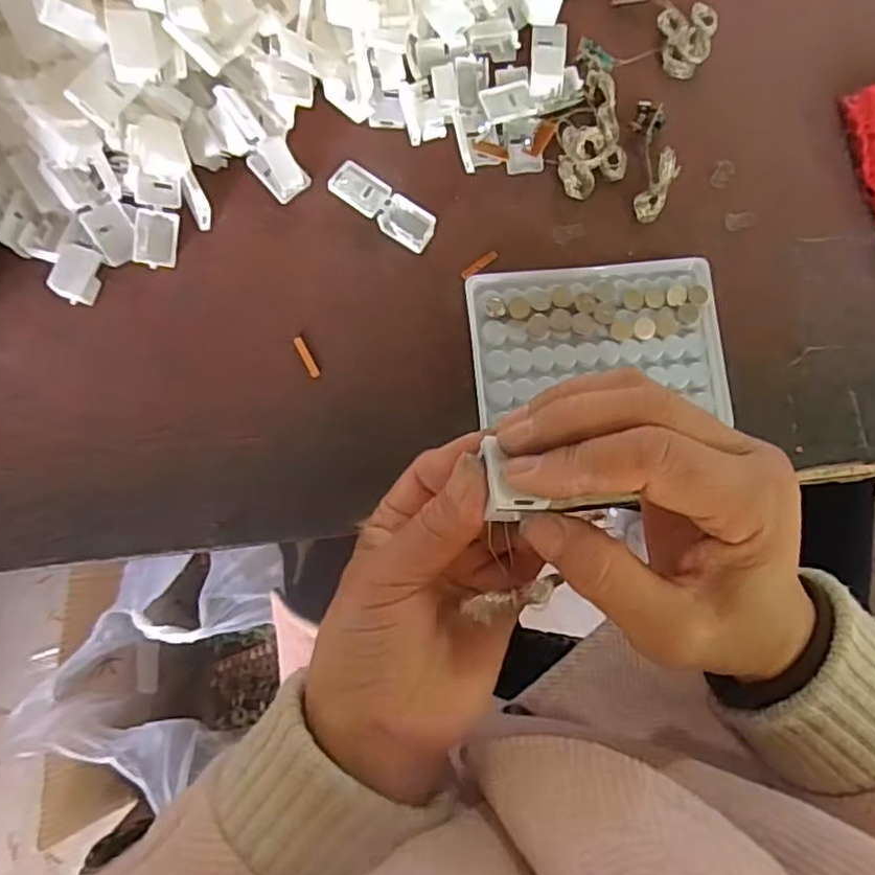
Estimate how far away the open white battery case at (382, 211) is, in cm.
35.1
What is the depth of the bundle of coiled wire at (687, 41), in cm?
38.2
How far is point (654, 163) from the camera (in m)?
0.358
